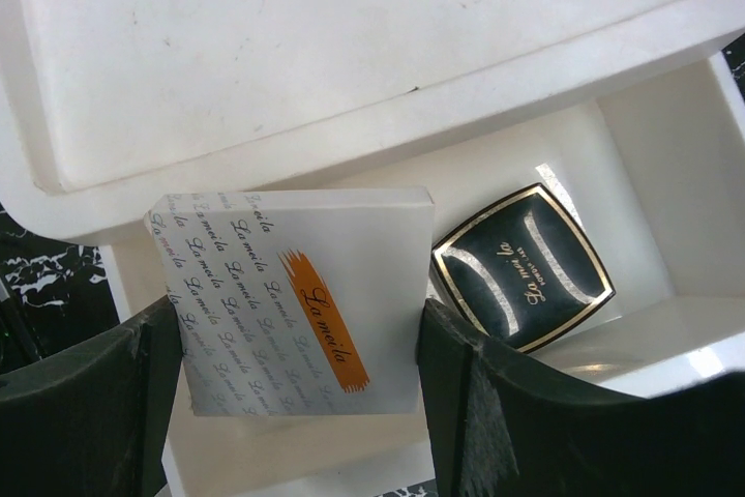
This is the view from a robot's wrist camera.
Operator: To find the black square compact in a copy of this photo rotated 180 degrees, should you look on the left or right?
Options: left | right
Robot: left
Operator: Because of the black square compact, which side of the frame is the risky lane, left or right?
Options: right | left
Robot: right
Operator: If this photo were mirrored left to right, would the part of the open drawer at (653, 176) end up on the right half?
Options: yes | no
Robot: no
